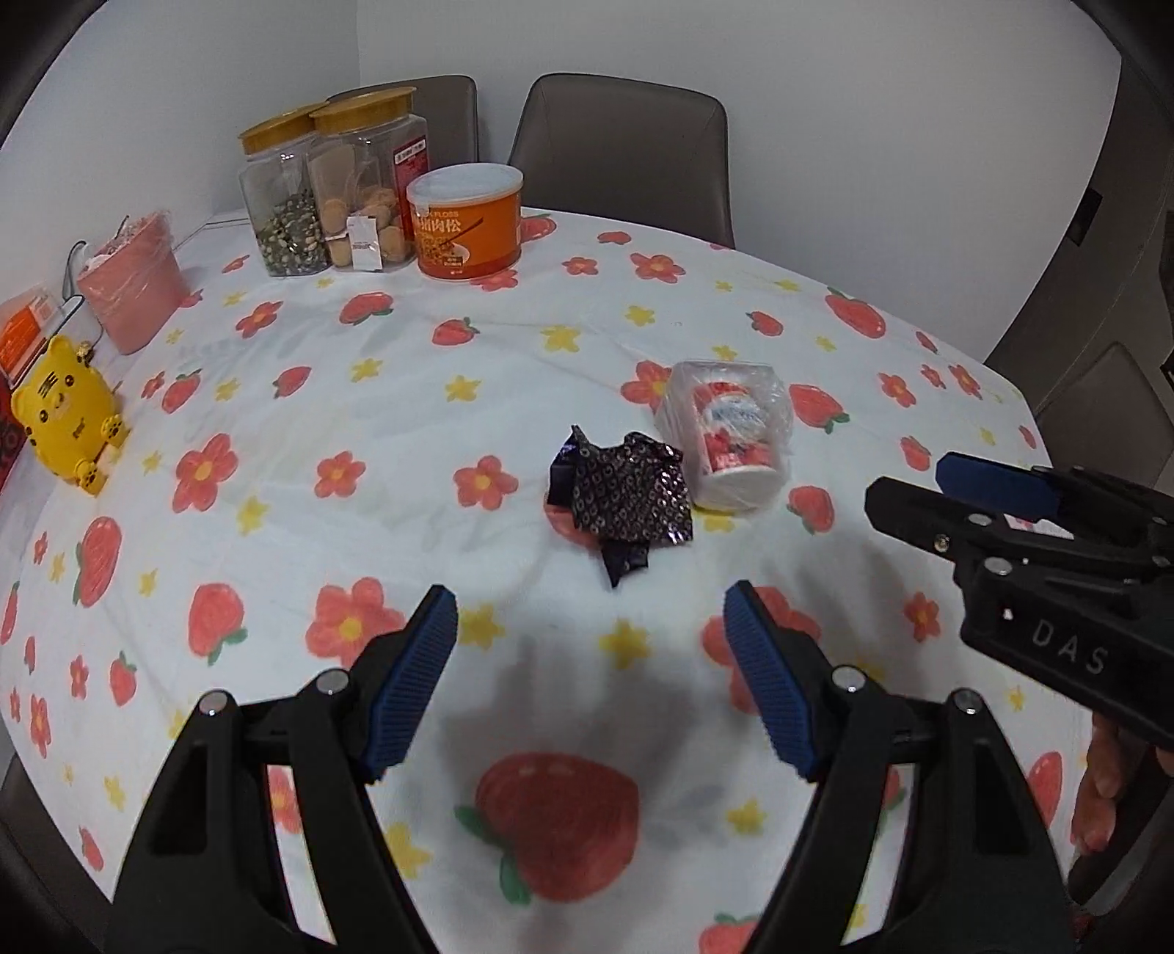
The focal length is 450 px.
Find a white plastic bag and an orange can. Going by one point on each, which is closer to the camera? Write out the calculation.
White plastic bag: pixel (727, 415), depth: about 23.5 cm
Orange can: pixel (467, 210), depth: about 31.4 cm
Comparison: 23.5 < 31.4
Answer: white plastic bag
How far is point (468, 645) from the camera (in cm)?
20.6
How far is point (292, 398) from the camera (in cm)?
28.2
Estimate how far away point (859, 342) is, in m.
0.38
